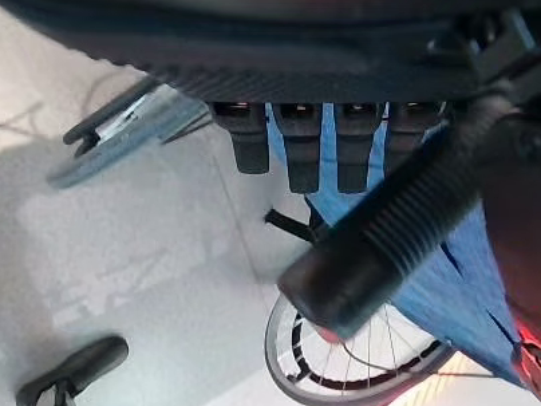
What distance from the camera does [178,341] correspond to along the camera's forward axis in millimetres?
856

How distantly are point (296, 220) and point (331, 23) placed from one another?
904 mm

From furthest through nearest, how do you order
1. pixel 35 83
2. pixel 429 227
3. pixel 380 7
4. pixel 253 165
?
pixel 35 83 > pixel 253 165 > pixel 429 227 > pixel 380 7

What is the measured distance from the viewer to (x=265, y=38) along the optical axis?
2.30 inches

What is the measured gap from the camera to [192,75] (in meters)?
0.070

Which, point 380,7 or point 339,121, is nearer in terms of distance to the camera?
point 380,7

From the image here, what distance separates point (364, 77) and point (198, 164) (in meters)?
0.787

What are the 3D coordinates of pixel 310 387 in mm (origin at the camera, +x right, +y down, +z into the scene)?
(69, 324, 682)

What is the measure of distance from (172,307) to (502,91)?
85.0 cm

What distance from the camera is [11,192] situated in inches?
27.91

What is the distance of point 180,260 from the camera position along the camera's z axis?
0.841 meters

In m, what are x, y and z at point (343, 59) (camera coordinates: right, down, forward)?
(0.011, -0.022, 0.063)

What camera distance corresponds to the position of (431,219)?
104 millimetres

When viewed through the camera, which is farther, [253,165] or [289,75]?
[253,165]

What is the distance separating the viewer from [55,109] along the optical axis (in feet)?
2.373

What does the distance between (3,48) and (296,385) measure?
708 mm

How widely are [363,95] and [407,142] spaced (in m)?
0.048

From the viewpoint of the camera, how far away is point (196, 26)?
0.187 ft

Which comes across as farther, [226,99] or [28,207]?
[28,207]

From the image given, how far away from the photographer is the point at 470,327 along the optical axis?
1.350ft

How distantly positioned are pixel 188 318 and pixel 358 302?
81.2 centimetres

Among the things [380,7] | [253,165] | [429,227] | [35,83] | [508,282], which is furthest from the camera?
[35,83]

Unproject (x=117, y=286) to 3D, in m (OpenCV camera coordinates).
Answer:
(-0.284, 0.157, 0.794)
